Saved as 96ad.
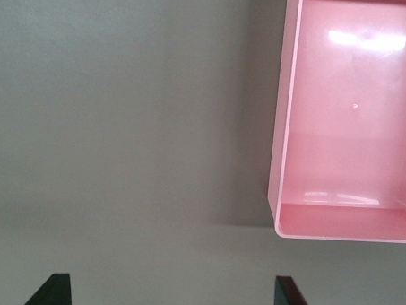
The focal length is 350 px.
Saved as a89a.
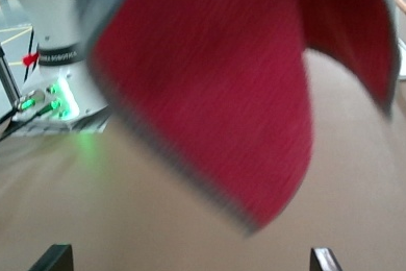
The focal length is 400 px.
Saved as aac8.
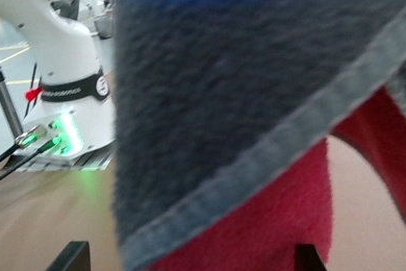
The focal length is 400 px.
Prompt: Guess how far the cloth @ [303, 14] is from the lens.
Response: 8.1 cm.

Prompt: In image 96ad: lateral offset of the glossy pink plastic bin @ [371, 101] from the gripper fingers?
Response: 26.3 cm right.

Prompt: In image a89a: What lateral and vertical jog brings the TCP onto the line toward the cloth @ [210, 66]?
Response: 0.7 cm right, 7.7 cm up.

